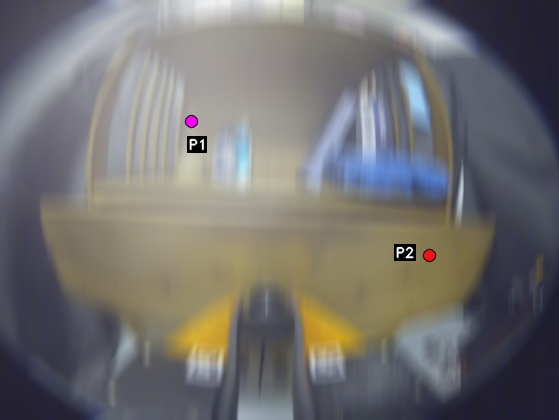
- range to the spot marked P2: 6.6 inches.
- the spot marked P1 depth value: 22.7 inches.
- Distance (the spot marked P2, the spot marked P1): 27.8 inches.
